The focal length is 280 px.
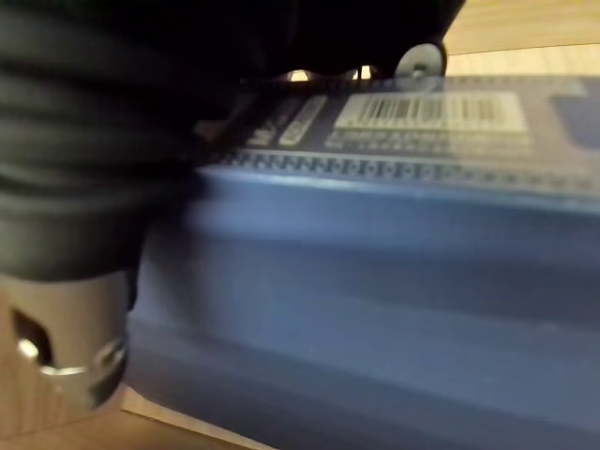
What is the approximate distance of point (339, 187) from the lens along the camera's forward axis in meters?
0.046

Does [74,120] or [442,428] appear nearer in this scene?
[74,120]

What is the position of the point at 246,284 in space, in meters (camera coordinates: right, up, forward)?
(-0.010, -0.011, 0.065)

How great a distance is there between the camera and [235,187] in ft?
0.168

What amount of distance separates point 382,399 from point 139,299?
69 millimetres

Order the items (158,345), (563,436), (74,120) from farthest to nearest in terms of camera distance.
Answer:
(158,345) > (563,436) > (74,120)

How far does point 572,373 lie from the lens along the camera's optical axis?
5.2cm

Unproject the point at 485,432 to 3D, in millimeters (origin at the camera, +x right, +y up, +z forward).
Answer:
(46, -47, 67)

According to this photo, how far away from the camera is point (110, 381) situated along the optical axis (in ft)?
0.220

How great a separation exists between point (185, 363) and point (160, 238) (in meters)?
0.053

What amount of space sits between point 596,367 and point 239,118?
10.7cm

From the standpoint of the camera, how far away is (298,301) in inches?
2.45

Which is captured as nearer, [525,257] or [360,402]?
[525,257]

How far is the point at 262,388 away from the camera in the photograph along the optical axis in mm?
160

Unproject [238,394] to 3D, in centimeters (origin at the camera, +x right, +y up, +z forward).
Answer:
(-3.0, -8.8, 15.9)

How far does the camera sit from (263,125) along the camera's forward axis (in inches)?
2.41

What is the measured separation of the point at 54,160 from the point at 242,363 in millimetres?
138

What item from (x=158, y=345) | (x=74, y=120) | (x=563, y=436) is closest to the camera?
(x=74, y=120)

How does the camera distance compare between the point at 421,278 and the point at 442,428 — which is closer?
the point at 421,278

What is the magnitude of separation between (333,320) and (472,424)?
0.142 ft

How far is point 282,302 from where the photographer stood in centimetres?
6.4

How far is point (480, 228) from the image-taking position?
0.042 m
